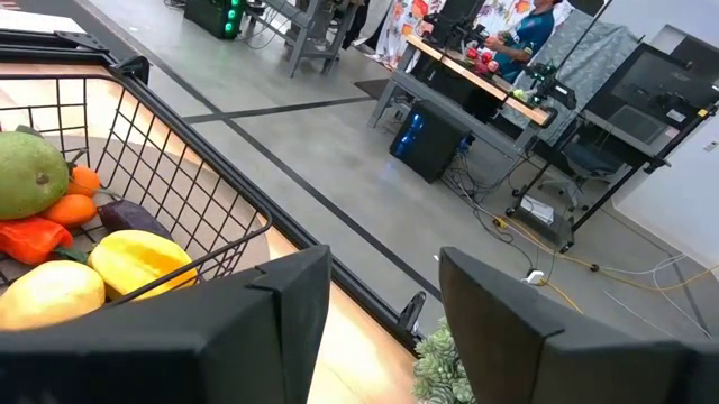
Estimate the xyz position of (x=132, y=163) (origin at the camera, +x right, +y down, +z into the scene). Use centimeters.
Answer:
(-30.6, -5.1, 48.7)

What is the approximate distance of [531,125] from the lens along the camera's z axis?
2.483m

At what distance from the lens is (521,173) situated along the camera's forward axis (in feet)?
11.434

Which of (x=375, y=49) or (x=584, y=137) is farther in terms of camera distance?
(x=375, y=49)

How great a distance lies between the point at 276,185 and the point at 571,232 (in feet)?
7.621

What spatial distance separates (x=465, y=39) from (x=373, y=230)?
5.091 feet

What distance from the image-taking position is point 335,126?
8.938 feet

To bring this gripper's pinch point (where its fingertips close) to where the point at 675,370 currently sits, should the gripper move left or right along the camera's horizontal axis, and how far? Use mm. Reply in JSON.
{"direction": "right", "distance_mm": 23}

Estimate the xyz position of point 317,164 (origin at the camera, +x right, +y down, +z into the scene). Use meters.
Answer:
(-0.256, -0.222, 2.206)

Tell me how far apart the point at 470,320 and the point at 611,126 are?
2.863 metres

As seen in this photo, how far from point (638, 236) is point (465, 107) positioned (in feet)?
8.852

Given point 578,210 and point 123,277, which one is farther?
point 578,210

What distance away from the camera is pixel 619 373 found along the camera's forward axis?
4.2 cm

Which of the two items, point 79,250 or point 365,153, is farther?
point 365,153

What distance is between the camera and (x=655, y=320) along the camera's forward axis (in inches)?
99.76

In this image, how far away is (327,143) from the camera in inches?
97.12

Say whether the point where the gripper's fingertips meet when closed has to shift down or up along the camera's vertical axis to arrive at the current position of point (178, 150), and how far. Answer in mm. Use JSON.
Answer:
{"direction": "up", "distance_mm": 94}

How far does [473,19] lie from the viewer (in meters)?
2.495

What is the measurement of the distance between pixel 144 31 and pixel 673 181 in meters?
4.739

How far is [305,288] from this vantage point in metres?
0.075

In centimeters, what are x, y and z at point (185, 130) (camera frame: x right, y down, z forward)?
(-26.9, -10.9, 56.3)

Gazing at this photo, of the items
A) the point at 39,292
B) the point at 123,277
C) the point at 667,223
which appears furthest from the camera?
the point at 667,223

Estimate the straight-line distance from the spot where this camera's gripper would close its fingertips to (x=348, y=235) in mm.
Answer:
1707

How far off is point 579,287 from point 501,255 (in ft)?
2.029

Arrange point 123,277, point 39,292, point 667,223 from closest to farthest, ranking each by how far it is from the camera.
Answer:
point 39,292
point 123,277
point 667,223

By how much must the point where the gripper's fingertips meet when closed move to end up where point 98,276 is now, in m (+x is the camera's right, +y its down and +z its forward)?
(-0.222, 0.043, 0.183)

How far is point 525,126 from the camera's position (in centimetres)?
258.5
